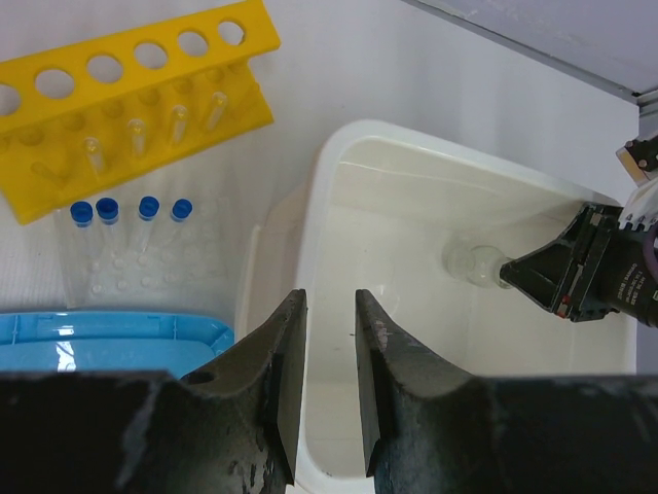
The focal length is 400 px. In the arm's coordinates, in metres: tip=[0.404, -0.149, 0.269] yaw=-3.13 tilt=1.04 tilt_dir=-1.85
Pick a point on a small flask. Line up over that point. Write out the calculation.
Small flask: at (472, 262)
Where the gripper would land: (213, 290)
Offset right in the image ≈ 0.284 m
Offset up in the image ≈ 0.027 m
Image right, in the arm's axes = (cos(yaw), sin(yaw)) = (cos(-3.13), sin(-3.13)) = (-1.000, -0.012)
Image up, in the arm's axes = (-sin(yaw), cos(yaw)) = (0.012, -1.000)
Move = offset right × image right + offset up × image up = 0.284 × (-1.000, -0.012) + 0.027 × (0.012, -1.000) = (-0.284, -0.030) m
Target = tip + move = (0.404, -0.149) + (-0.284, -0.030) = (0.120, -0.179) m
Length of the move = √((-0.284)² + (-0.030)²) = 0.286 m
Already lined up (within 0.02 m)? 0.286 ≥ 0.02, so no
